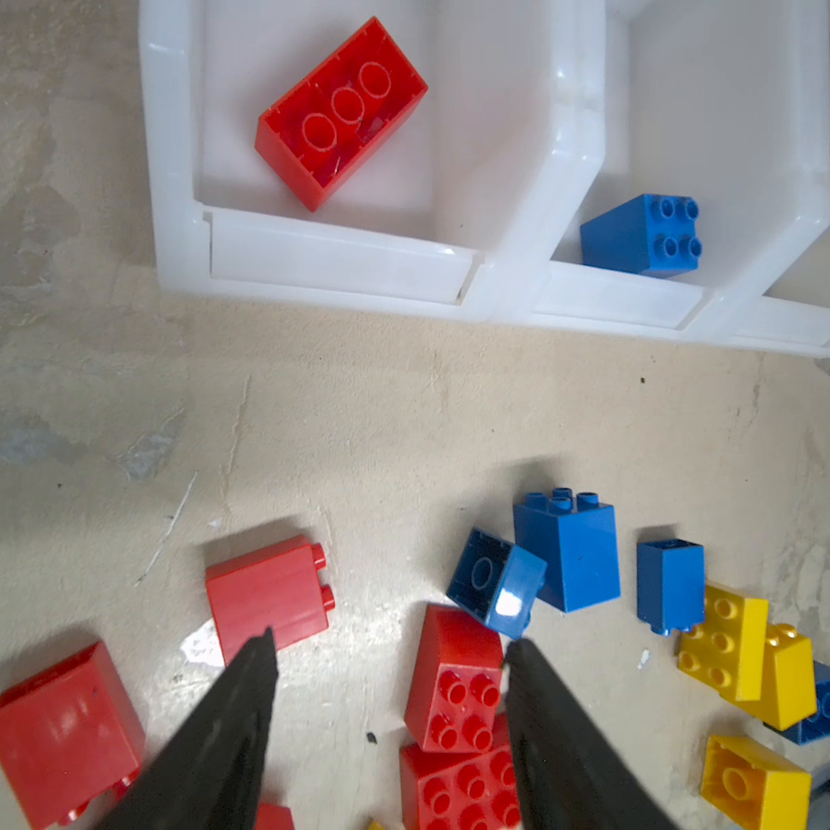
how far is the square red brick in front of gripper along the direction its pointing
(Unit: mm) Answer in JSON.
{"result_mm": 60}
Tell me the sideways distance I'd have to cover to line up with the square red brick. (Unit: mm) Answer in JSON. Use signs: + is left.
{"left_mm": 44}
